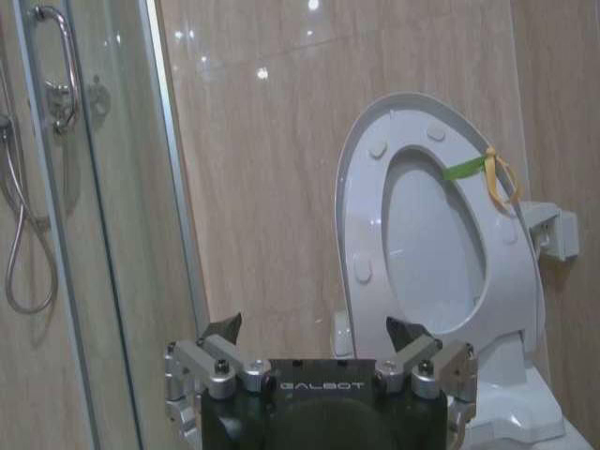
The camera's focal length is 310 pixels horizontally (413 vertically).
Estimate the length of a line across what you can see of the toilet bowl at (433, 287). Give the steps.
True span ≈ 38.6 cm
Edges: (348, 312), (536, 258)
Apparent span = √((536 − 348)² + (312 − 258)²) = 196 px
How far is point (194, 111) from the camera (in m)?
0.969
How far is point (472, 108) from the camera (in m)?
0.967
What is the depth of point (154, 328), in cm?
74.1
